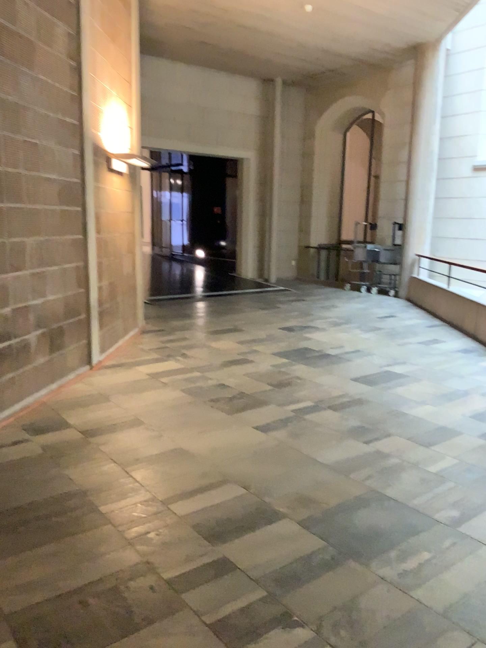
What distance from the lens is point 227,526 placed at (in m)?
2.68

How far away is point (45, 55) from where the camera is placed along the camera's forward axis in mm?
4324

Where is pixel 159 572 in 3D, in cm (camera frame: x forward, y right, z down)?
(233, -36, 108)

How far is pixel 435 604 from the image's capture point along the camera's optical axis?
2.17m

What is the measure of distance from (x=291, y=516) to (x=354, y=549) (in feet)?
1.28

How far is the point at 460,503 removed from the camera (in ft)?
9.61

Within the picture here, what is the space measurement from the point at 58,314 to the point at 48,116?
164cm

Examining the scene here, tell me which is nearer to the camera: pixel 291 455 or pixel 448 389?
pixel 291 455

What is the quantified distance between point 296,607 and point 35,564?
1144 mm

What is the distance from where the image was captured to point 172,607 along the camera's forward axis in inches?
83.5

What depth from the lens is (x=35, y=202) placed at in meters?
4.27

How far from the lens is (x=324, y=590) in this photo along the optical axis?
7.32 feet

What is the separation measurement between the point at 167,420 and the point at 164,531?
59.2 inches

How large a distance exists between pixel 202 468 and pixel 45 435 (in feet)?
3.95

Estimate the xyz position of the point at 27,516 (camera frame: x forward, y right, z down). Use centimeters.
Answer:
(274, -110, 98)

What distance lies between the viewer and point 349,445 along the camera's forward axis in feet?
12.1

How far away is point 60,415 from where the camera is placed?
4.11 meters

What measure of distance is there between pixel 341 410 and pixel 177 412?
1315mm

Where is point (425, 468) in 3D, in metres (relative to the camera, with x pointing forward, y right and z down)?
(3.34, 1.12, 0.90)
